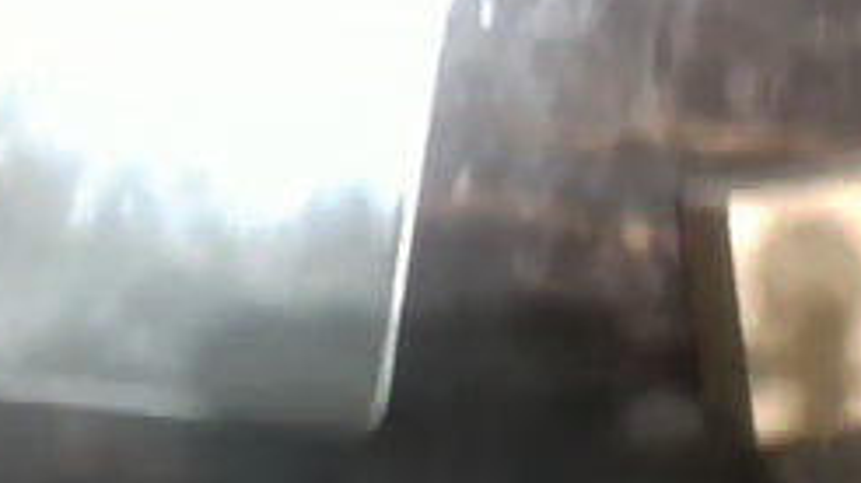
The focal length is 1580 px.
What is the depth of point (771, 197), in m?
0.336
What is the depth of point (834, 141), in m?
0.382
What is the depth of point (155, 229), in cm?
35.5
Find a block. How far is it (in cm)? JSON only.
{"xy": [820, 246], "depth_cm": 33.5}
